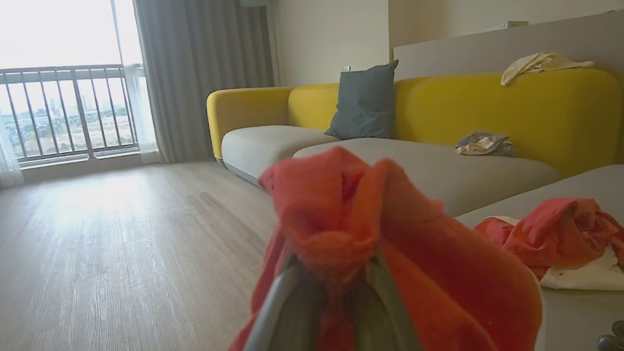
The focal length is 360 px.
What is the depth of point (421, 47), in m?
1.919
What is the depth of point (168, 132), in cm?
318.9
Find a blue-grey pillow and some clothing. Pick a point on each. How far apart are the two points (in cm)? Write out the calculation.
Blue-grey pillow: pixel (364, 118), depth ≈ 183.5 cm
Clothing: pixel (480, 143), depth ≈ 126.7 cm
Gap across the image ≈ 42.1 cm
Depth gap = 183.5 − 126.7 = 56.8 cm
Total distance = √(gap across the image² + depth gap²) = √(42.1² + 56.8²) = 70.7 cm
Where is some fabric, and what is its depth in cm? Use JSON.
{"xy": [545, 61], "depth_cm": 129.9}
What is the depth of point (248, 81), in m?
3.436
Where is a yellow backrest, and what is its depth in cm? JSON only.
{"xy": [555, 111], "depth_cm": 119.4}
